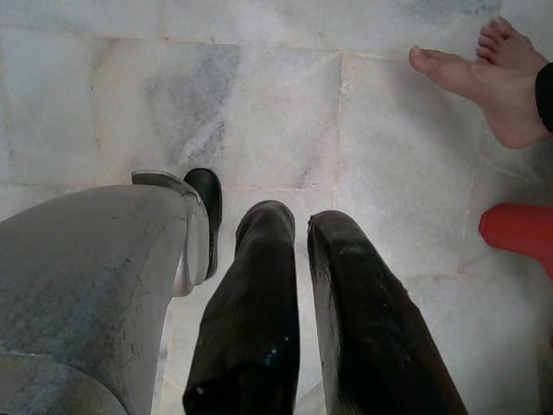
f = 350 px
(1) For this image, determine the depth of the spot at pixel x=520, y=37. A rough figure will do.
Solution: 58 centimetres
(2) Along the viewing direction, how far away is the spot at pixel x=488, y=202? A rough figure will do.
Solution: 66 centimetres
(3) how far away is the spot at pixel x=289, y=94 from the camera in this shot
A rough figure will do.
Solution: 61 centimetres
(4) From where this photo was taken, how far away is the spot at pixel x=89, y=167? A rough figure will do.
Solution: 60 centimetres
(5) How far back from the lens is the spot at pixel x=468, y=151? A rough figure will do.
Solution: 64 centimetres
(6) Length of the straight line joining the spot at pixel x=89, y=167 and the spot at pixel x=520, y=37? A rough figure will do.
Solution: 76 centimetres
